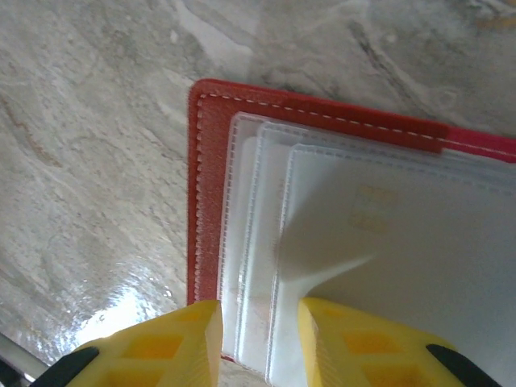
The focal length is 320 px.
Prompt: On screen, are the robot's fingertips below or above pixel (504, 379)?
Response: Above.

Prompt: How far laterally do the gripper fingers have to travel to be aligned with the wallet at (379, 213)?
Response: Right 27 mm.

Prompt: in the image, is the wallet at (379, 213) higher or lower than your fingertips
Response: Higher.

